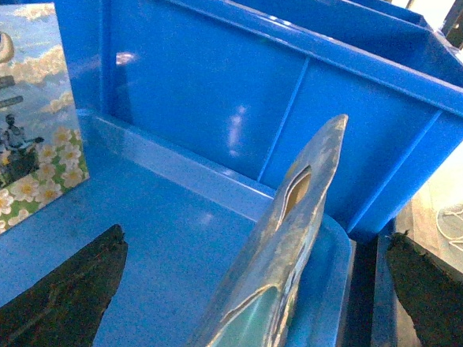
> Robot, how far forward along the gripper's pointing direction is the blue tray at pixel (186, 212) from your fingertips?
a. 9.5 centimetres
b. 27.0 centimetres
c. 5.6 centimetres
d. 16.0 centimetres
d
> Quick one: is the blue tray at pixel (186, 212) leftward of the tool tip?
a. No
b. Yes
b
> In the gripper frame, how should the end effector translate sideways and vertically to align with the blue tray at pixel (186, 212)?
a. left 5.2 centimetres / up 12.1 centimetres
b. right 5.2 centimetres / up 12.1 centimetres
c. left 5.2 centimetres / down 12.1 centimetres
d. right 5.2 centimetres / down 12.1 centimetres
c
